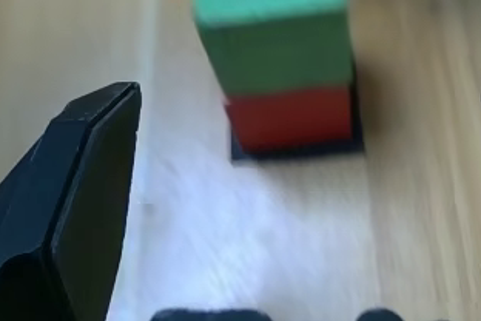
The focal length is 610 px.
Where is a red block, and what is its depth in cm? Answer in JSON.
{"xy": [285, 119], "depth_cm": 20.2}
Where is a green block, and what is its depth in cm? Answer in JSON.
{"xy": [273, 27], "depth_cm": 16.3}
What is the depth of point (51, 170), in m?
0.093
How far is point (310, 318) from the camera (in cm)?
18.5
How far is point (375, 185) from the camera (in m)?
0.204
